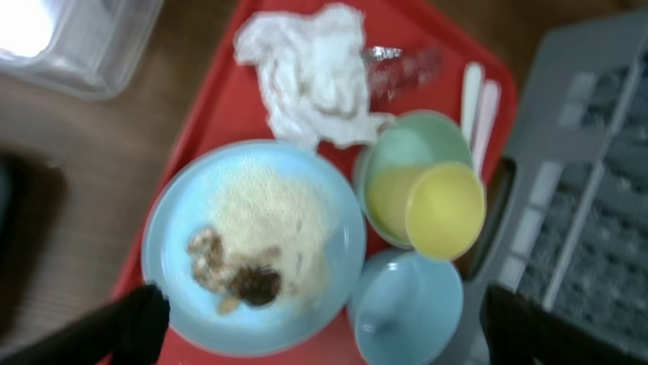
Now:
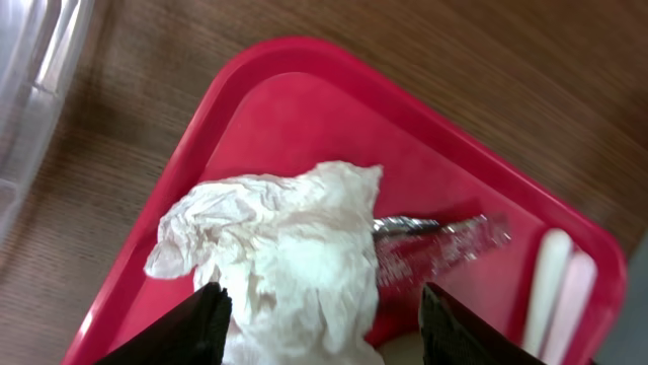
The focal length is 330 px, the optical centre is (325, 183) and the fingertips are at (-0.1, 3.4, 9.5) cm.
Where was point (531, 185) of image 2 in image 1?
[455, 27]
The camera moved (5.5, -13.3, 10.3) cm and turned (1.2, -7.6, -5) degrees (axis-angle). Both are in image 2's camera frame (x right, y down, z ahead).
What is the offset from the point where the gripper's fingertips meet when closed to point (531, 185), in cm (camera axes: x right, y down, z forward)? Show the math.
In image 1: (455, 27)
Lens distortion: small
With the camera's turn undone = (455, 27) rotated by (-1.2, 7.6, 5) degrees = (521, 40)
Disparity in y = 40 − 185 = -145 px
Pixels from centre = 40 − 183 = -143 px
Depth = (focal length × move down − pixels from centre × move ahead) ÷ disparity = (330 × (-13.3) − (-143) × 10.3) ÷ (-145) = (-4389 − (-1472.9)) ÷ (-145) = -2916.1 ÷ (-145) = 20.1 cm
Right of the camera ≈ 12.7 cm
Down from the camera ≈ 0.1 cm
From the fingertips = (right, down, depth) − fingertips = (12.7, 0.1, 20.1) − (-0.1, 3.4, 9.5) = (12.8, -3.3, 10.6) cm
Between the fingers? no
